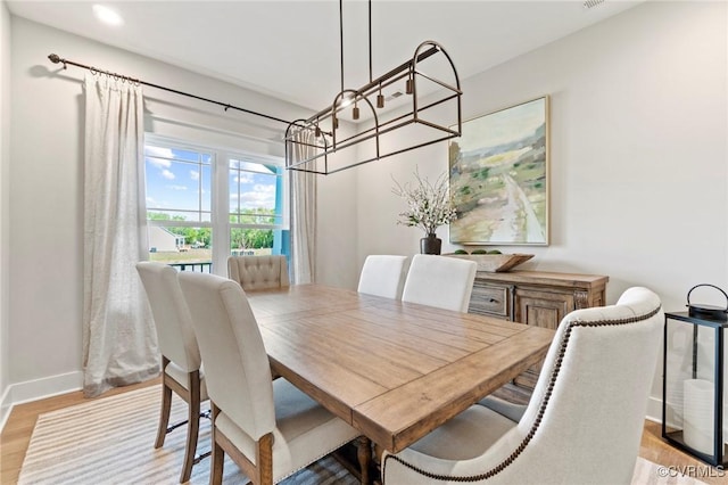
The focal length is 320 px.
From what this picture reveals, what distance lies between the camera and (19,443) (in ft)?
6.30

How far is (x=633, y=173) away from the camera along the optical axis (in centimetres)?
224

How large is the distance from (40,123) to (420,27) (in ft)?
9.79

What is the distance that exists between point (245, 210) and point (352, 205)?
4.60 feet

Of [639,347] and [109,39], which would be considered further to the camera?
[109,39]

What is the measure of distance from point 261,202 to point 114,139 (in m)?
1.43

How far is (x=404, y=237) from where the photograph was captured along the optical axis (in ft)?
12.6

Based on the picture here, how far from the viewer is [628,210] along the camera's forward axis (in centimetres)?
226

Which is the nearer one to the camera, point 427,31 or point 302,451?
point 302,451

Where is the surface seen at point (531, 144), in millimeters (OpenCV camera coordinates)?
(1393, -817, 2695)

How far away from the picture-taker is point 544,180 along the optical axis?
262 centimetres

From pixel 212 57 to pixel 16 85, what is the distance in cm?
139

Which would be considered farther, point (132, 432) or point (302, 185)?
point (302, 185)

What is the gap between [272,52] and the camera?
282 centimetres

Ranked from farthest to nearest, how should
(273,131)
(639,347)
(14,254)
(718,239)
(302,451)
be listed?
(273,131) > (14,254) > (718,239) > (302,451) > (639,347)

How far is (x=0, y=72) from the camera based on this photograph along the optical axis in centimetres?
210

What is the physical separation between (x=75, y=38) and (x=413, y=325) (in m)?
3.40

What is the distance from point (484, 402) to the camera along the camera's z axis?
4.31 feet

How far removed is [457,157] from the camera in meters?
3.22

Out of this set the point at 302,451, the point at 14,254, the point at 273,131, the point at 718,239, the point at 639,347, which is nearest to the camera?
the point at 639,347

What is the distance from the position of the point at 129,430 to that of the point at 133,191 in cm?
183

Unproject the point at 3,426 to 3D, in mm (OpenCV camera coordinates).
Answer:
(-2310, 1179, 2082)

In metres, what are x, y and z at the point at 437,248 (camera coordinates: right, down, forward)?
(0.67, 0.06, 2.96)
